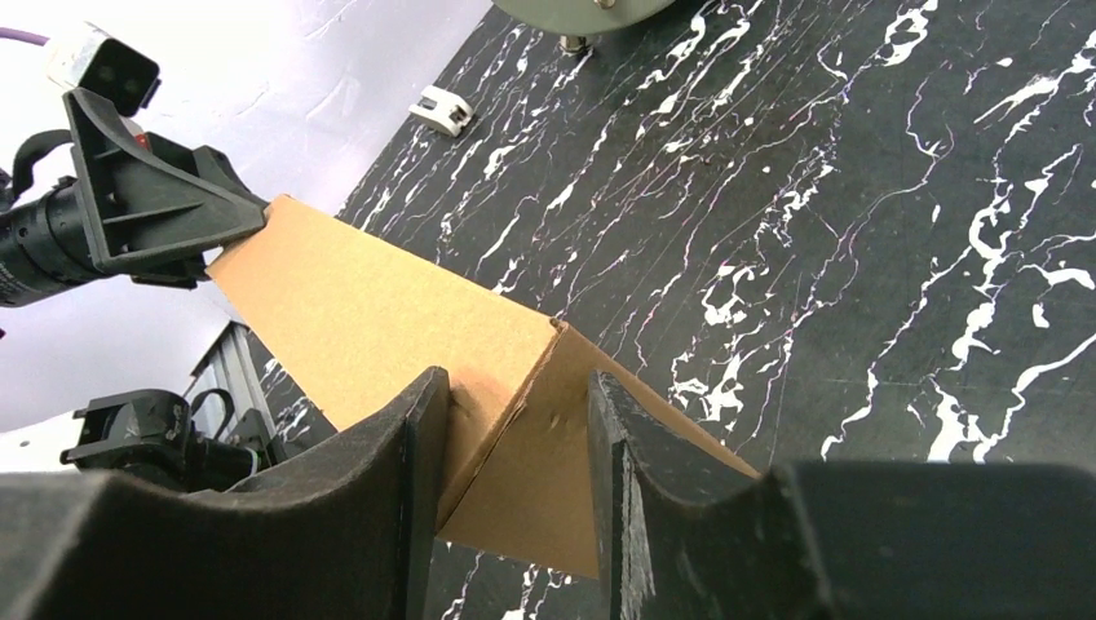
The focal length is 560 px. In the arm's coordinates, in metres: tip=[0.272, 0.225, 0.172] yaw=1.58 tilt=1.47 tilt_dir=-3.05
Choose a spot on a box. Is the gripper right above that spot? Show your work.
Box: at (359, 313)
Going straight down, the gripper lands at: (519, 382)
Gap right in the picture ~ -0.053 m
Gap up in the picture ~ 0.033 m
Picture right, in the arm's axes = (cos(yaw), sin(yaw)) = (cos(1.58), sin(1.58)) = (-0.009, 1.000)
Picture up, in the arm's axes = (-sin(yaw), cos(yaw)) = (-1.000, -0.009)
Move = gap right * picture right + gap up * picture up = -0.053 * (-0.009, 1.000) + 0.033 * (-1.000, -0.009) = (-0.033, -0.053) m
Goal = tip + move = (0.272, 0.225) + (-0.033, -0.053) = (0.239, 0.172) m
Length of the move = sqrt((-0.033)**2 + (-0.053)**2) = 0.062 m
Lined up (within 0.02 m)? 0.062 >= 0.02, so no
